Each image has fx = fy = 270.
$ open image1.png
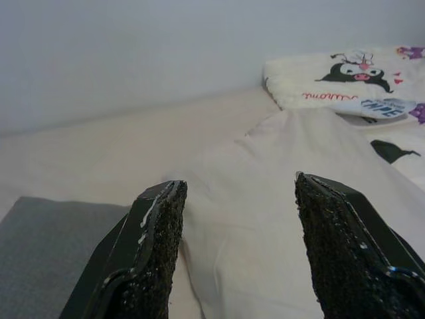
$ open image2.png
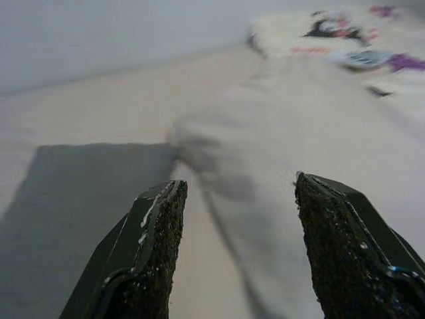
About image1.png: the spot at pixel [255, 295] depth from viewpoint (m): 0.260
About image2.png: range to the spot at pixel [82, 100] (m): 0.808
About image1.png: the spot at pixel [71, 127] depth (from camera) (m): 0.890
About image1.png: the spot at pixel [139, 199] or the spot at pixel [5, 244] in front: spot at pixel [139, 199]
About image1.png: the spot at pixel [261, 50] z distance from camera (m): 0.904
